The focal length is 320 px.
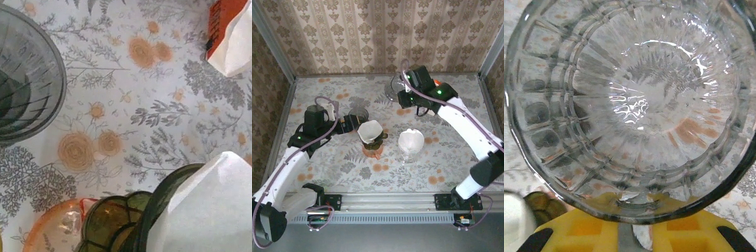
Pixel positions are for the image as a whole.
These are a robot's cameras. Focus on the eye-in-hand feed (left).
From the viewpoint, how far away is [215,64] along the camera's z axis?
20.23 inches

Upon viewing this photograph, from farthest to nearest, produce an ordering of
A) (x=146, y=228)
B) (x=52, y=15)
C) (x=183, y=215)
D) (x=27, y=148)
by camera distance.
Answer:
(x=52, y=15), (x=27, y=148), (x=183, y=215), (x=146, y=228)

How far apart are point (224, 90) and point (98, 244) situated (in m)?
0.375

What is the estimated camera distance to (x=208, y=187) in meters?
0.192

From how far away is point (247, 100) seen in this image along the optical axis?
549 mm

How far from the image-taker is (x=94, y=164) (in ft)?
1.109

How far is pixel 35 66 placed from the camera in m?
0.259

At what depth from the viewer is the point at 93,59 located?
0.377 m

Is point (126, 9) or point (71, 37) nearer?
point (71, 37)

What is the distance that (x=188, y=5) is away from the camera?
530 millimetres

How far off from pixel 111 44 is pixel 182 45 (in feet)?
0.449

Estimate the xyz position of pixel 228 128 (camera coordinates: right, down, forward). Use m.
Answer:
(0.159, 0.004, 0.492)

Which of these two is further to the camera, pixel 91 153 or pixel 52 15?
pixel 52 15

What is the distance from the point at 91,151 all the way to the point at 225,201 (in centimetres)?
17.7

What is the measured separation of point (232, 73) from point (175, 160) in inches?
8.22

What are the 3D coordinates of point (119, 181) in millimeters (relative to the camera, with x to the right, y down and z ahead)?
(-6, 59, 350)

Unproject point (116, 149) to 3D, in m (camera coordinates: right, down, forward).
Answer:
(-0.010, 0.026, 0.360)

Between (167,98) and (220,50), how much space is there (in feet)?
0.442

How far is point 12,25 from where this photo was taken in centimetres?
24.5

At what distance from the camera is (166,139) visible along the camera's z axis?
40.8cm

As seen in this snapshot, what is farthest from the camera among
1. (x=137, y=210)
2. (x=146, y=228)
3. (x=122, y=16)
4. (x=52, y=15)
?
(x=122, y=16)

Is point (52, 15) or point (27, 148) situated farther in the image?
point (52, 15)

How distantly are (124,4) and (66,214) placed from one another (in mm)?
289
